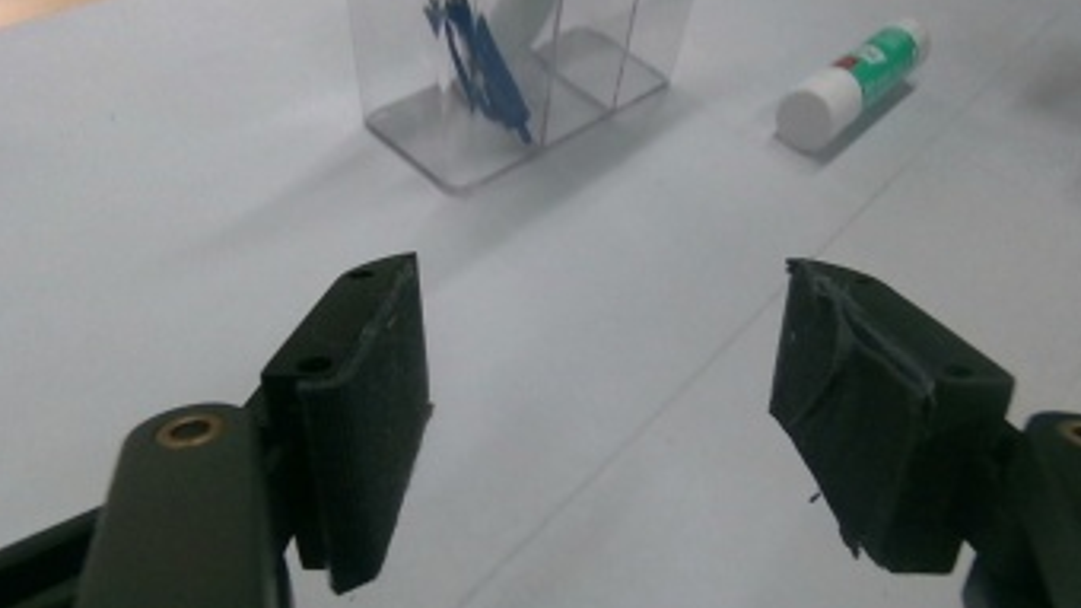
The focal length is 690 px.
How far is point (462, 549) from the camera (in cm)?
17.2
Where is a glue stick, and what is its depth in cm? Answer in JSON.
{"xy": [840, 93], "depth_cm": 27.0}
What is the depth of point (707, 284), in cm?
23.4
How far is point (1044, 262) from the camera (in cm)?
26.2
